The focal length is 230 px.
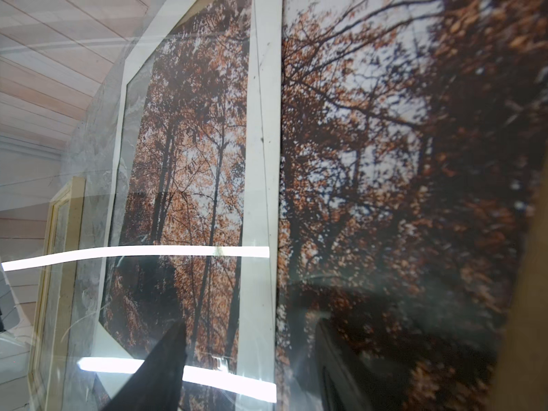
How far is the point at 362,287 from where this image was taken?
0.302ft

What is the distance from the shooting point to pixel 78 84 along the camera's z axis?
42.9 centimetres

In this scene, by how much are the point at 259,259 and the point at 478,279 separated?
84 millimetres

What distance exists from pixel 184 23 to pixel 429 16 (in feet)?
0.69

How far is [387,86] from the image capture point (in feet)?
0.31

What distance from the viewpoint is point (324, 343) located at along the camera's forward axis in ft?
0.28

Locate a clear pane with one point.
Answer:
(150,252)

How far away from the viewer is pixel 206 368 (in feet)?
0.46

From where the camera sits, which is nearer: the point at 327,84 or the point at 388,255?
the point at 388,255

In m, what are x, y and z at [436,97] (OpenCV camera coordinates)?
(0.055, -0.035, 0.084)

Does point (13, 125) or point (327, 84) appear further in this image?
point (13, 125)

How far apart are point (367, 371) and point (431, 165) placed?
0.06 meters

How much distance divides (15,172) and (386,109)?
39.97 inches

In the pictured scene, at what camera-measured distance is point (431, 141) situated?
0.08 meters

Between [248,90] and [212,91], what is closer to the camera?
[248,90]

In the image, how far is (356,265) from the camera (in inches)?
3.72

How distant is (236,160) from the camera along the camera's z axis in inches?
5.63

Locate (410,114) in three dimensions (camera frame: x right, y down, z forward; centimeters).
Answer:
(4.9, -3.1, 8.8)
